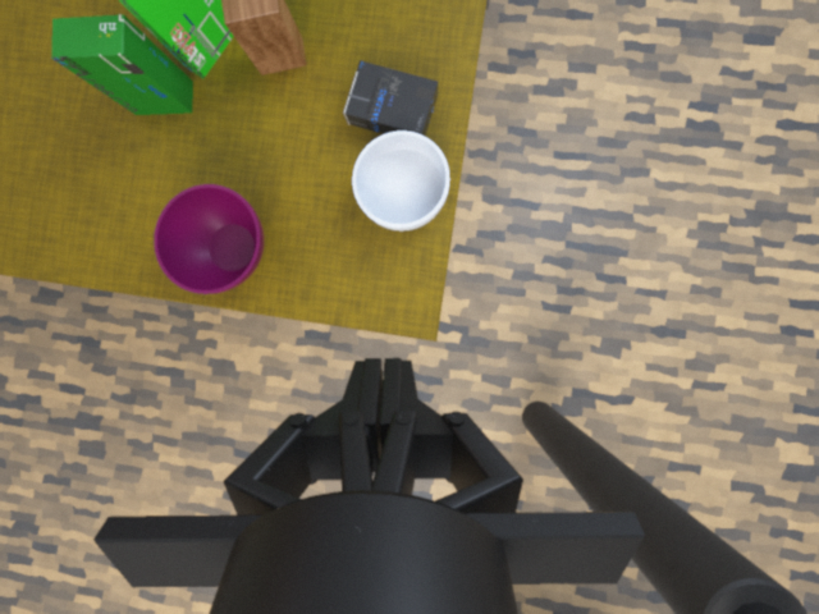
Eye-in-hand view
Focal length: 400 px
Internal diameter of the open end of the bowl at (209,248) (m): 0.093 m
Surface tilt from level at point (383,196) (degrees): 0°
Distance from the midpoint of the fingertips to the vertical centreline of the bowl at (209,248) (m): 0.209 m
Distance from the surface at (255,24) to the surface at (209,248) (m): 0.205 m
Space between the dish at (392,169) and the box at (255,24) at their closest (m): 0.119 m
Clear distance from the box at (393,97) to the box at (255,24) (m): 0.060 m
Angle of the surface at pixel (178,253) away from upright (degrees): 26°
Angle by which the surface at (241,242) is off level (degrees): 0°
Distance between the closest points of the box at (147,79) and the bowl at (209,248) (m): 0.099 m
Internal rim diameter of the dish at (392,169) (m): 0.082 m
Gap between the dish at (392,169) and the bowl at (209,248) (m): 0.089 m
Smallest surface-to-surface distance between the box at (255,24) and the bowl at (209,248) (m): 0.131 m
